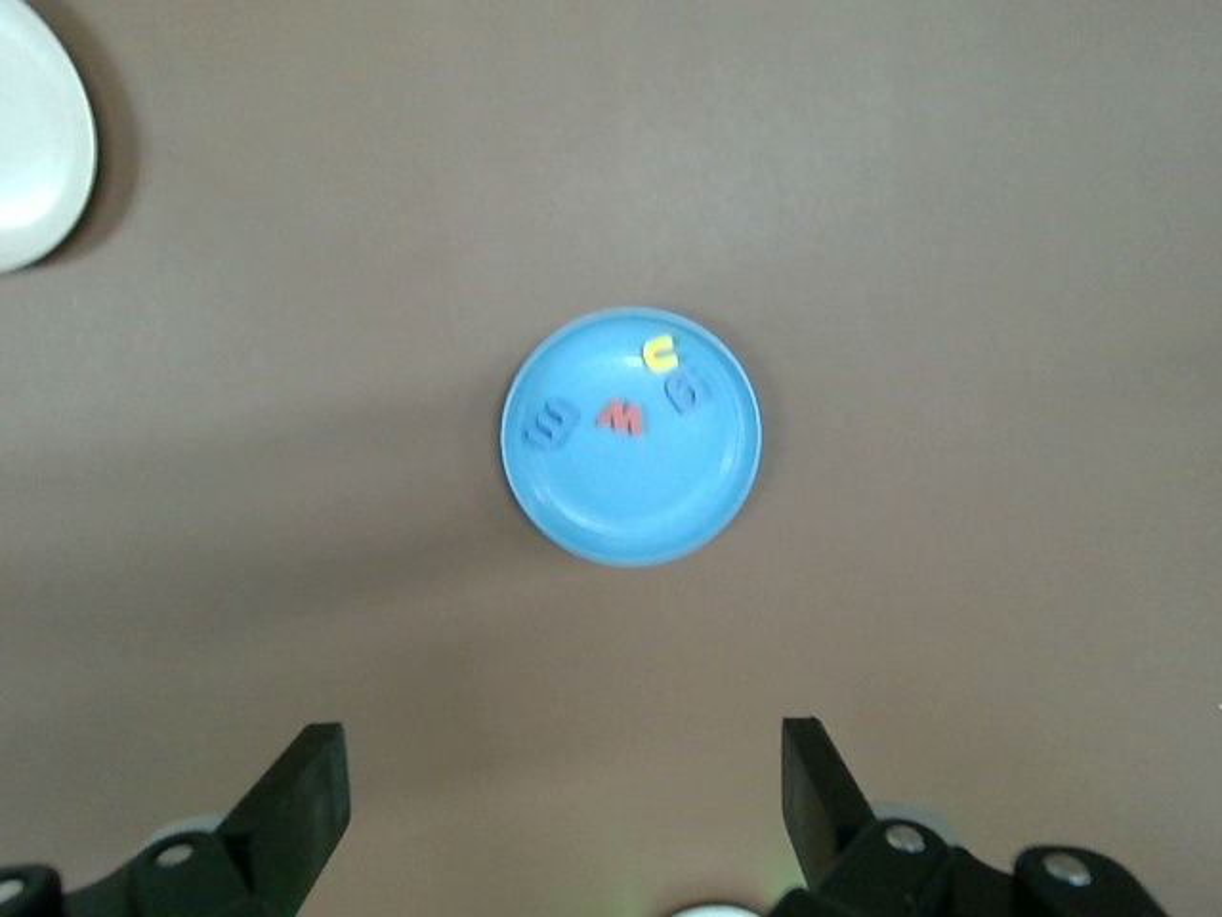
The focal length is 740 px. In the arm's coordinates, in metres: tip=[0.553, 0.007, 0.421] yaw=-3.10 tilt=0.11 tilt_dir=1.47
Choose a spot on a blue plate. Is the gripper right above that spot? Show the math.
Blue plate: pixel (631, 425)
Where the gripper would land: (603, 416)
Gap right in the image: about 0.021 m
Gap up in the image: about -0.007 m
Image right, in the arm's axes = (cos(yaw), sin(yaw)) = (cos(-3.10), sin(-3.10)) = (-0.999, -0.042)
Image up, in the arm's axes = (-sin(yaw), cos(yaw)) = (0.042, -0.999)
Move = gap right * image right + gap up * image up = 0.021 * (-0.999, -0.042) + (-0.007) * (0.042, -0.999) = (-0.021, 0.006) m
Target = tip + move = (0.553, 0.007) + (-0.021, 0.006) = (0.532, 0.013) m
Length of the move = sqrt((-0.021)^2 + 0.006^2) = 0.022 m
Lined up (within 0.02 m)? 0.022 >= 0.02, so no
